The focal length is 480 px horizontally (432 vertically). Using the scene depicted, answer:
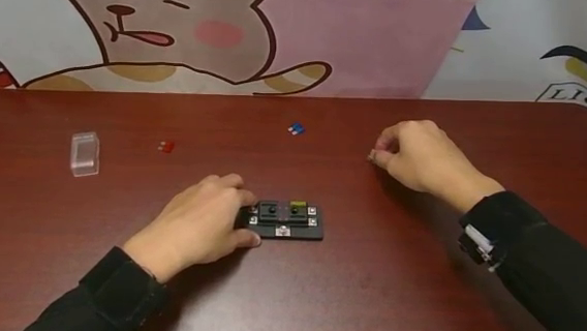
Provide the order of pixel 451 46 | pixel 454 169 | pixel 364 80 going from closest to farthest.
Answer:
1. pixel 454 169
2. pixel 451 46
3. pixel 364 80

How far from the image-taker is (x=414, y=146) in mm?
584

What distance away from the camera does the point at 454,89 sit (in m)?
0.758

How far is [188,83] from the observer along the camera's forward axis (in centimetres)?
71.9

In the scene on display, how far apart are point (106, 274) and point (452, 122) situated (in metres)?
0.564

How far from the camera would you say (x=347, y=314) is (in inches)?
22.86

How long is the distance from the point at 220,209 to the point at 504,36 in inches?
17.58

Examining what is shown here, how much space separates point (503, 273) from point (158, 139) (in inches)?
18.29

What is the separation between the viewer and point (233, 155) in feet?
2.242

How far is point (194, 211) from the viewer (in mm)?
508

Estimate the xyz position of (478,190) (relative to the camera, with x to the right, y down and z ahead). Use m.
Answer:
(0.195, 0.026, 0.541)

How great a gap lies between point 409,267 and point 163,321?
0.964 ft

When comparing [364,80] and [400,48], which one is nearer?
[400,48]

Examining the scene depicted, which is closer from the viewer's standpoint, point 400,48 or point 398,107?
point 400,48

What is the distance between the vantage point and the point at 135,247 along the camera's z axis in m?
0.472

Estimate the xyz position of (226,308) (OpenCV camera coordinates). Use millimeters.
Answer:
(-77, 174, 570)

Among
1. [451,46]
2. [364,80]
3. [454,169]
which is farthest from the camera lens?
[364,80]

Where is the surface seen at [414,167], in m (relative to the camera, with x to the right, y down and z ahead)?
(0.139, 0.001, 0.579)

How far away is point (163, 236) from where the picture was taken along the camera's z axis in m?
0.480

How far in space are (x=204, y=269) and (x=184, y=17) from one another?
0.346 metres

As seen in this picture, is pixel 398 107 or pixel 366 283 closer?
pixel 366 283

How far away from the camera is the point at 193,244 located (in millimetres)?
487

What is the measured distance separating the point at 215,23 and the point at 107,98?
0.847ft
